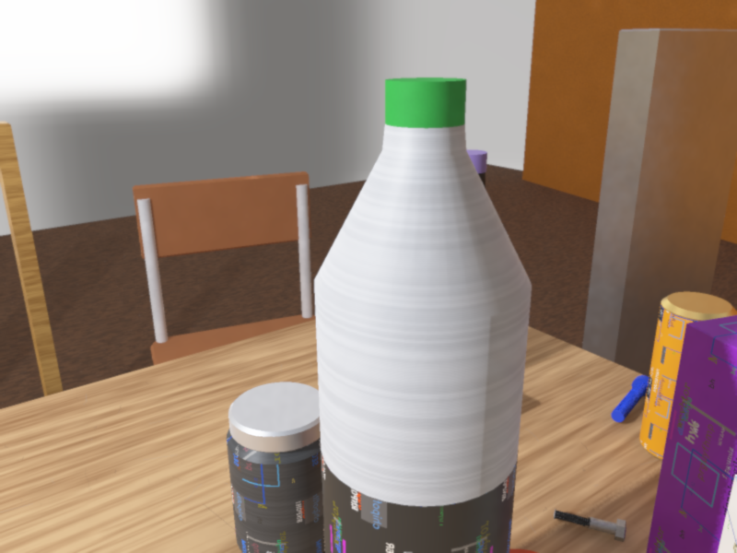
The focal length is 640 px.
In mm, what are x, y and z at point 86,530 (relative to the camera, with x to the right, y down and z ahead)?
(-201, 181, 454)

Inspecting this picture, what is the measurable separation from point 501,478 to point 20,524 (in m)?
0.378

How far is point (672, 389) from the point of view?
498mm

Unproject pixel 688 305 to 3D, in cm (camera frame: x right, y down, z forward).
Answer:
(24.5, 2.2, 48.8)

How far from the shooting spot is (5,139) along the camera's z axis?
1.601 metres

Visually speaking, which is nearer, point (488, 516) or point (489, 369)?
point (489, 369)

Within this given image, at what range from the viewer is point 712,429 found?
0.358m

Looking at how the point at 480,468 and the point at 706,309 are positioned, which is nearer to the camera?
the point at 480,468

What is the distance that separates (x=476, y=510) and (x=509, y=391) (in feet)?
0.166

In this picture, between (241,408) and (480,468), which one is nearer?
(480,468)

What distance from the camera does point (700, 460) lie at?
36.9cm

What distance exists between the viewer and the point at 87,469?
52.0cm

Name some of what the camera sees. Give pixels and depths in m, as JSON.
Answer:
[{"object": "bottle", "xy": [421, 345], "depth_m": 0.224}, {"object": "jar", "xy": [276, 469], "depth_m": 0.387}, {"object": "bolt", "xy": [594, 523], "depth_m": 0.444}]

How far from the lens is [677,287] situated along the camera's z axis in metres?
1.739

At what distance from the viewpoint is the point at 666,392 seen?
50.3 centimetres

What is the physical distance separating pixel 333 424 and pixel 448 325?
0.229 feet

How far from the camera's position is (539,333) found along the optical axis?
75.8 cm

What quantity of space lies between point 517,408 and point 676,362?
29.4cm
